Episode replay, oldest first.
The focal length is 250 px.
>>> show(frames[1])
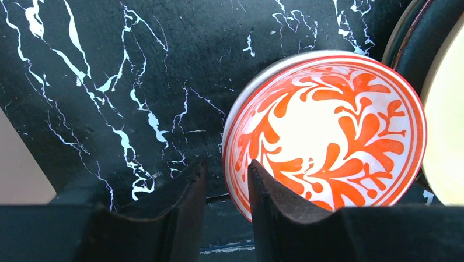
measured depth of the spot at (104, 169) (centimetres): 23.9
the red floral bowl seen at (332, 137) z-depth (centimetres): 17.8
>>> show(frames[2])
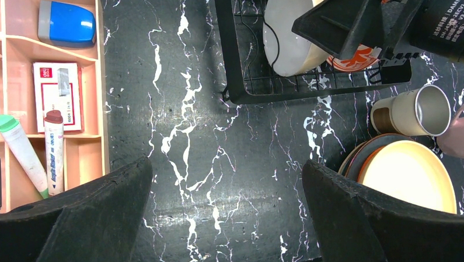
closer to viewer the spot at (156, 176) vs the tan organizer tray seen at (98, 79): tan organizer tray seen at (98, 79)
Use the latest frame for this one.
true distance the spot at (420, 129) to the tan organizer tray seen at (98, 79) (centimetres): 42.9
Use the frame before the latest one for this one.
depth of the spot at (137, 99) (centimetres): 20.9
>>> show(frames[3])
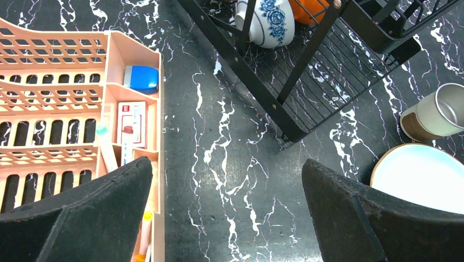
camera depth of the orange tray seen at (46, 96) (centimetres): 33.0
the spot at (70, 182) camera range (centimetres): 35.4
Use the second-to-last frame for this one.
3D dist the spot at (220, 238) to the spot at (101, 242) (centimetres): 26.3
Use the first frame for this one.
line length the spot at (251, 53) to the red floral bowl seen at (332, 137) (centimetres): 8.5
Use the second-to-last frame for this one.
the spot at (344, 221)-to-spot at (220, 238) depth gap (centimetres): 23.7
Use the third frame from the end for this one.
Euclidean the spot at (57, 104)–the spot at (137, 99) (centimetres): 7.0
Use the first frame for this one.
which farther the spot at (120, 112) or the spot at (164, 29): spot at (120, 112)
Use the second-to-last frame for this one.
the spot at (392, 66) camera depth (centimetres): 40.3
